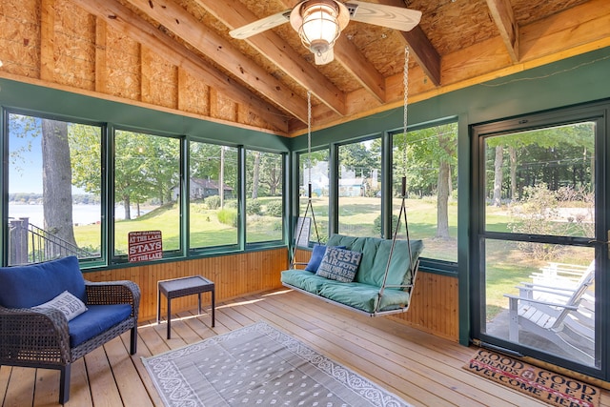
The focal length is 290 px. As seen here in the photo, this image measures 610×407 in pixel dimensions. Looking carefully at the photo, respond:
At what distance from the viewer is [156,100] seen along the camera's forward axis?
3.83 metres

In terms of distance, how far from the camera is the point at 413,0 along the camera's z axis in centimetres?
265

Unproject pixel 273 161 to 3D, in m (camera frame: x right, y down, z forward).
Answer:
(-0.56, -0.74, 5.15)

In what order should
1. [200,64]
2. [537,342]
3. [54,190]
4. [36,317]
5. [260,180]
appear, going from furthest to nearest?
[260,180]
[200,64]
[54,190]
[537,342]
[36,317]

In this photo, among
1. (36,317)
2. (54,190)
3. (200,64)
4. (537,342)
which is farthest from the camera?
(200,64)

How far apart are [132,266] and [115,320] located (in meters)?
1.14

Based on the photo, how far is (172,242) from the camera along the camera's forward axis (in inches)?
158

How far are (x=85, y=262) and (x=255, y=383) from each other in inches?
98.8

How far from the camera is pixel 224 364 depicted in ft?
8.54

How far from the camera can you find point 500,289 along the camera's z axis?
2.88 meters

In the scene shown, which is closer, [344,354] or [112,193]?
[344,354]

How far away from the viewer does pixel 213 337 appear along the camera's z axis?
3131mm

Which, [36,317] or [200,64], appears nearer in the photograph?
[36,317]

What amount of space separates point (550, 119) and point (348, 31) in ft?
6.90

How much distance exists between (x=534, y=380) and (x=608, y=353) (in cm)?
58

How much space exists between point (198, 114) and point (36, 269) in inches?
102

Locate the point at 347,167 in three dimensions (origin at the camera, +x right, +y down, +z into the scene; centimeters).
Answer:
(64, -55, 442)

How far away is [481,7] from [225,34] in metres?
2.71

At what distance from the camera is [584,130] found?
2.43 m

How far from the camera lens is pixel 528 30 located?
2.60m

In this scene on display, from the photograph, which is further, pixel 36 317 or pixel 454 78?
pixel 454 78

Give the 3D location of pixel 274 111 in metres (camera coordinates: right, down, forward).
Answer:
(-0.53, -1.58, 4.99)

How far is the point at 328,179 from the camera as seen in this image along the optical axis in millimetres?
4648
